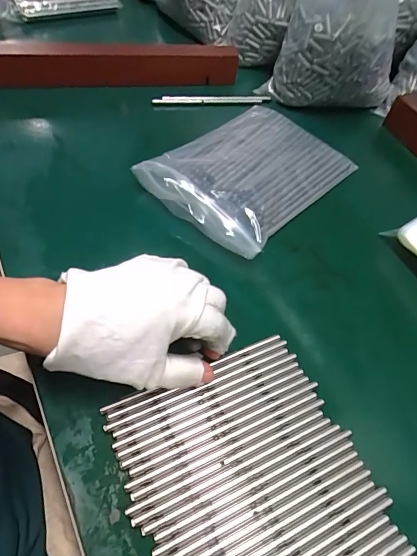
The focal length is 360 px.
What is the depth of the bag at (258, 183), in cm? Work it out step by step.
Opposite edges: (131, 170), (357, 166)
Real span: about 22.4 cm
Apparent span = sqrt((357 - 131)^2 + (170 - 166)^2) = 226 px
Distance from the camera = focal length * real span / apparent span = 360 * 22.4 / 226 = 35.7 cm
